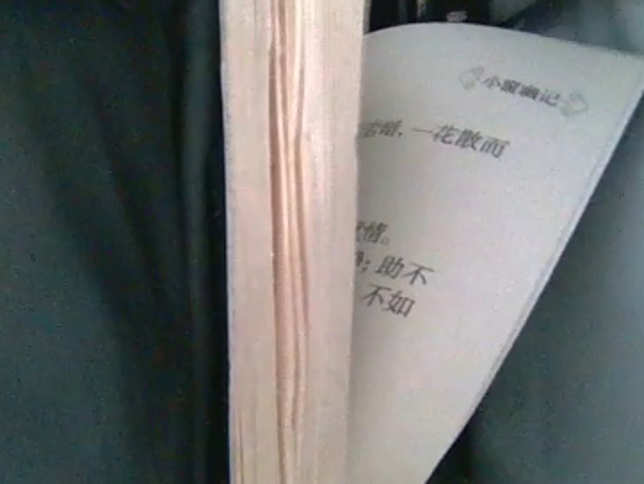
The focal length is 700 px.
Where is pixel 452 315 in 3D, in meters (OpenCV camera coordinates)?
(0.016, 0.009, 0.085)

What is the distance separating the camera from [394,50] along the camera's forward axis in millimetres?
107

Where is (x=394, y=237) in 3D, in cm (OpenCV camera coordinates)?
(0.9, 0.0, 9.0)

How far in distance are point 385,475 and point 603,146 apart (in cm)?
5.3

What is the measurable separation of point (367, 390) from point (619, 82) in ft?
0.191

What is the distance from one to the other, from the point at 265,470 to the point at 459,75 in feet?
0.215

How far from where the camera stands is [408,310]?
8.6 centimetres

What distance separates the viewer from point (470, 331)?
8.4 cm

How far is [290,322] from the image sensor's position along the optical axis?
60 mm

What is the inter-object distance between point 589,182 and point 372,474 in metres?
0.047

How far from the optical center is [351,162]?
6.1cm

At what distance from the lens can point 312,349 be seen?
6.1 cm

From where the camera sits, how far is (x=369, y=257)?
8.9 cm

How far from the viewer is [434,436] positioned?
80 mm

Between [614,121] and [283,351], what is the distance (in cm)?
6.3

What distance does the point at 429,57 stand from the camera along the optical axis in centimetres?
10.5

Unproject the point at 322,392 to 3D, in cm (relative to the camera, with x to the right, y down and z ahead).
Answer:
(0.0, 1.3, 6.1)
